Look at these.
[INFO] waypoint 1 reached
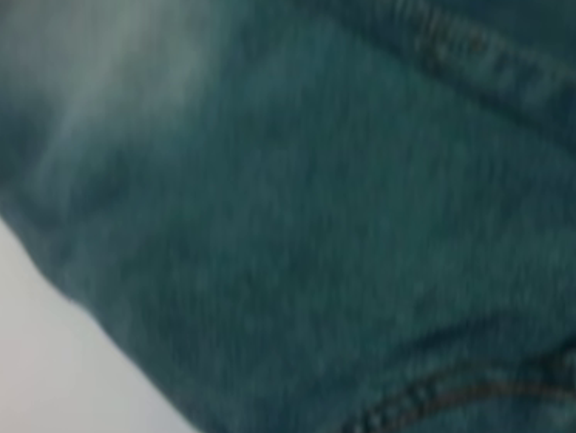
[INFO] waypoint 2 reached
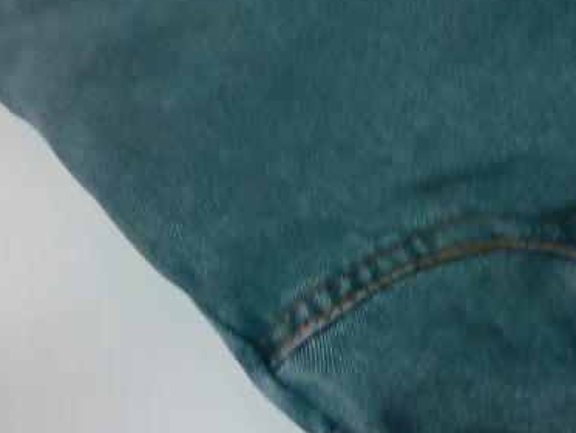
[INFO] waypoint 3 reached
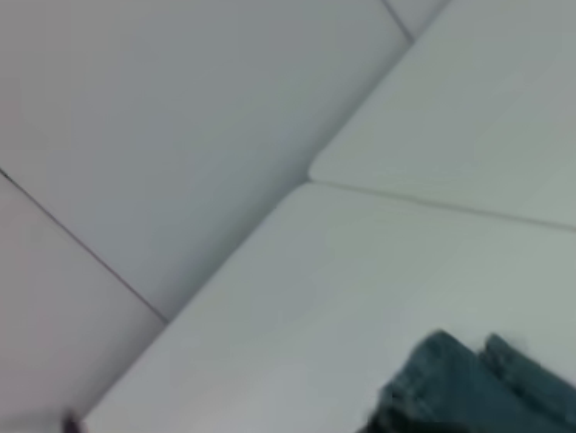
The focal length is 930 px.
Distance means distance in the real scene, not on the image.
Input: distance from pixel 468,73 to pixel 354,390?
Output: ~0.360 meters
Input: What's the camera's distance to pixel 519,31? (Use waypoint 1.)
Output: Approximately 0.300 meters.
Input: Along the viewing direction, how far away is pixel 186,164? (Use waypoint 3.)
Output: About 0.906 meters.
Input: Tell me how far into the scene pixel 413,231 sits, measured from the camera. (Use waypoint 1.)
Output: 0.289 meters, roughly.
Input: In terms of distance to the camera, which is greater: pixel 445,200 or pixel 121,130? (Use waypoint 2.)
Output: My answer is pixel 121,130.
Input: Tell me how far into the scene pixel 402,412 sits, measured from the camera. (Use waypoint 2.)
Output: Looks like 0.231 meters.
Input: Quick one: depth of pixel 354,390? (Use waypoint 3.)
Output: About 0.646 meters from the camera.
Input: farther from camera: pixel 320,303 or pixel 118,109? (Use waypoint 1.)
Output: I think pixel 118,109.
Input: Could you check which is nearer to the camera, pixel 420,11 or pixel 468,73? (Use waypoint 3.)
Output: Pixel 468,73.
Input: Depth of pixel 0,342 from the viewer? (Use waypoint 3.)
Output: Estimated at 0.850 meters.
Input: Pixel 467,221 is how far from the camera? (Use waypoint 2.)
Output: Around 0.232 meters.
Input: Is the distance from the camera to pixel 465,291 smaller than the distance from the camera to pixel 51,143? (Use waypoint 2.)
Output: Yes.
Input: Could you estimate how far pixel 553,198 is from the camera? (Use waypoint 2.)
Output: Estimated at 0.221 meters.
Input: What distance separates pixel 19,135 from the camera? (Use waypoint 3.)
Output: About 0.829 meters.
